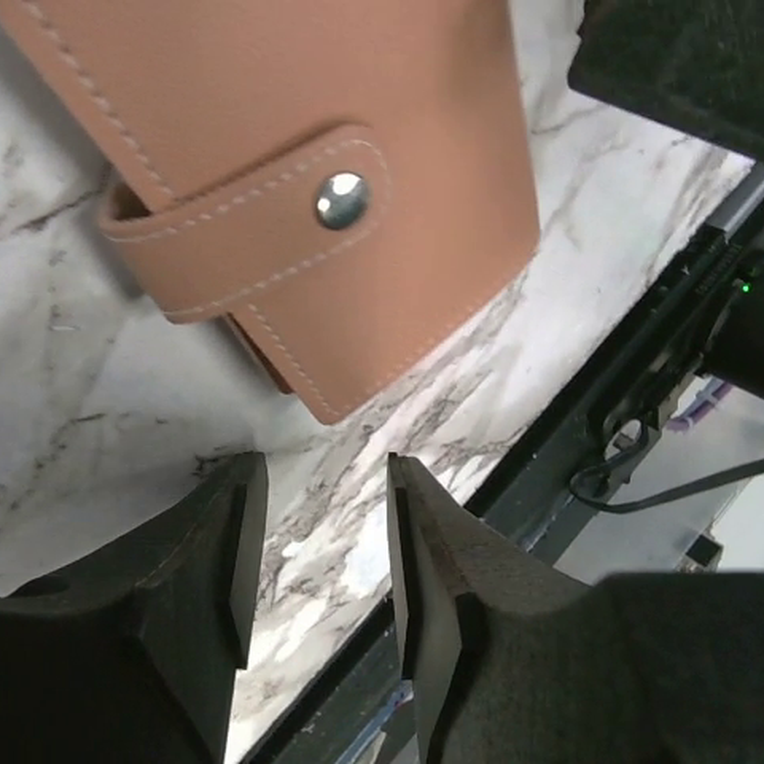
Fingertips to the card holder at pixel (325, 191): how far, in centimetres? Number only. 7.1
